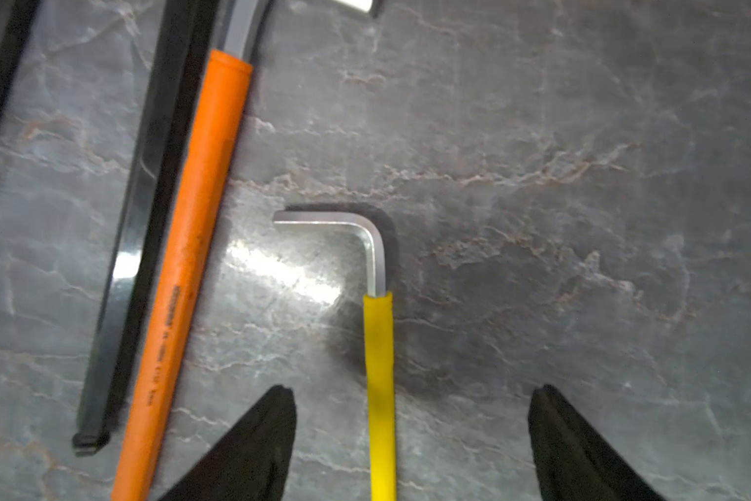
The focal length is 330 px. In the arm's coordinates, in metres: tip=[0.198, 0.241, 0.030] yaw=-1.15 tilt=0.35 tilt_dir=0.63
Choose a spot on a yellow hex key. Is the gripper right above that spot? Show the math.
Yellow hex key: pixel (380, 365)
Where the gripper would land: (413, 371)
Gap right in the picture ≈ -0.010 m
Gap up in the picture ≈ 0.004 m
Picture right, in the arm's axes = (cos(yaw), sin(yaw)) = (cos(-1.15), sin(-1.15)) = (0.408, -0.913)
Picture up, in the arm's axes = (-sin(yaw), cos(yaw)) = (0.913, 0.408)
Move = gap right × picture right + gap up × picture up = -0.010 × (0.408, -0.913) + 0.004 × (0.913, 0.408) = (0.000, 0.011) m
Target = tip + move = (0.198, 0.241) + (0.000, 0.011) = (0.198, 0.252) m
Length of the move = √(0.000² + 0.011²) = 0.011 m
Lined up (within 0.02 m)? 0.011 < 0.02, so yes
